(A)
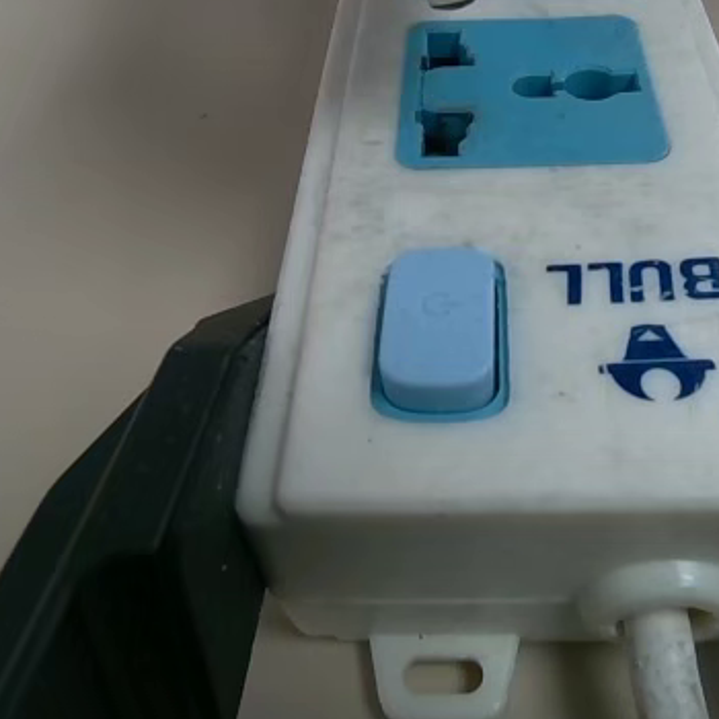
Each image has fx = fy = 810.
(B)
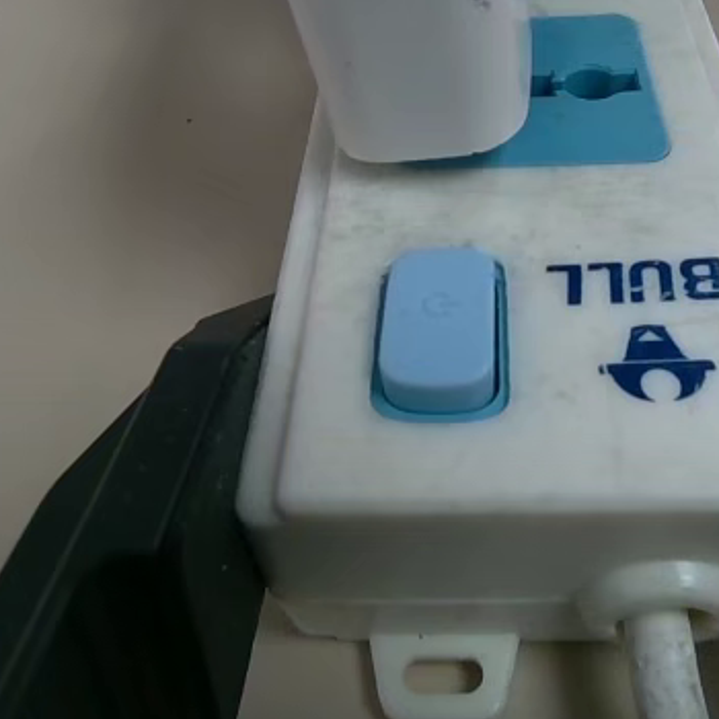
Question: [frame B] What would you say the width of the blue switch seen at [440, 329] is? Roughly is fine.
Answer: For the blue switch seen at [440, 329], the width is 1cm.

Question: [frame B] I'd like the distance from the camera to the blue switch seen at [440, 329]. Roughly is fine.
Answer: The z-distance from the camera to the blue switch seen at [440, 329] is 8cm.

